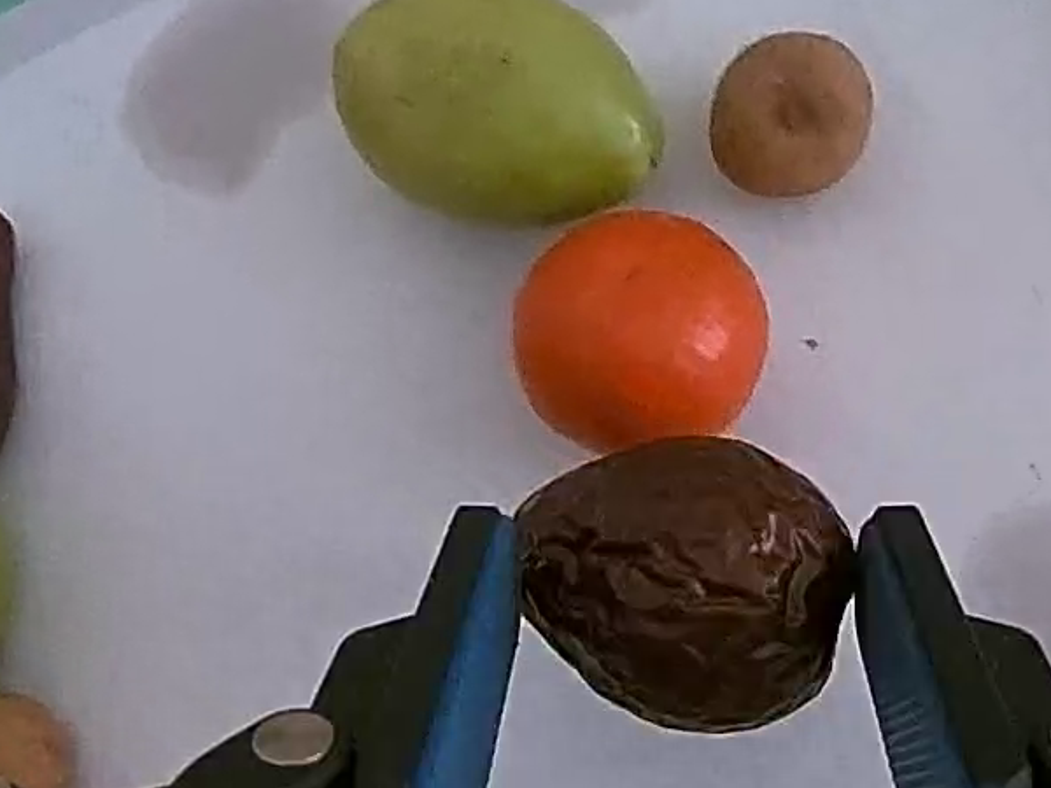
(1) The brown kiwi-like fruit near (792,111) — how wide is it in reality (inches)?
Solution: 1.0 in
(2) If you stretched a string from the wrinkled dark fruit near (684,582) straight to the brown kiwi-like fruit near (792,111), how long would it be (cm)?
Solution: 7.7 cm
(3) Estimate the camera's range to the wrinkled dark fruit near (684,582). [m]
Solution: 0.106 m
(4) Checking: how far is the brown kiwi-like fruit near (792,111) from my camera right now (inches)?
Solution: 6.2 in
